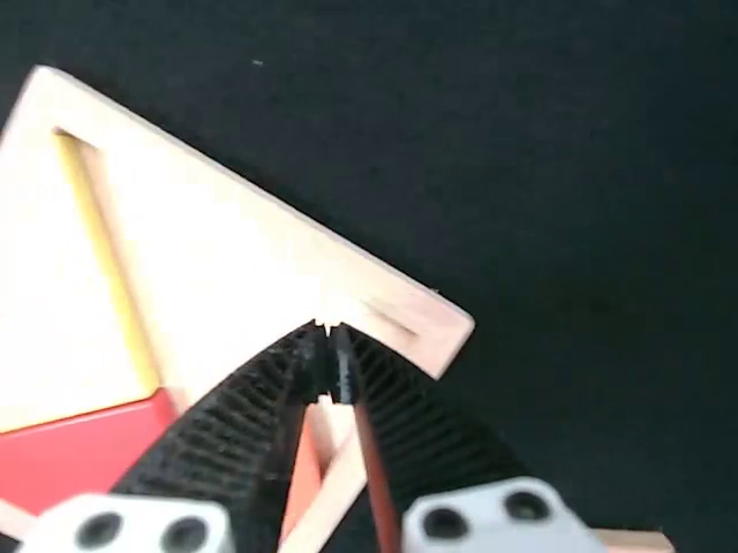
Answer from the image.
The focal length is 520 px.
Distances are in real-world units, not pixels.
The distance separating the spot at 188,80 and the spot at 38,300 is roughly 0.067 m.
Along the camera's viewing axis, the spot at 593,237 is 0.139 m out.
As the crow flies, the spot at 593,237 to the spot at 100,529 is 0.126 m.
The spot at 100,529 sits 0.074 m from the camera.
